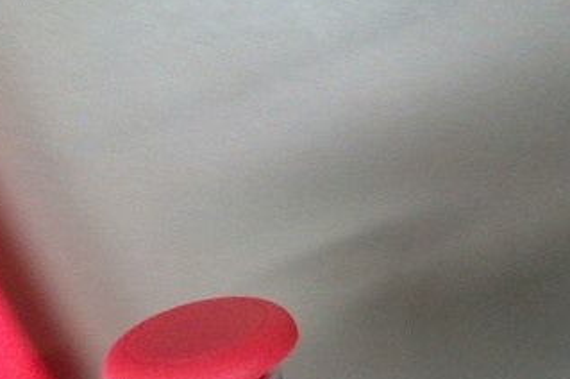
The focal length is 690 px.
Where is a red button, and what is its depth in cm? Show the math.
Pixel: (199, 356)
Opposite edges: (104, 373), (298, 338)
Size in the image = √((298 − 104)² + (373 − 338)²) = 197 px
Real size ≈ 3.8 cm
Depth = focal length × real size ÷ size in the image = 690 × 3.8 ÷ 197 = 13.3 cm
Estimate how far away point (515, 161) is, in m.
0.254
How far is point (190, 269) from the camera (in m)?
0.281
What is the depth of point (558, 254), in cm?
26.2
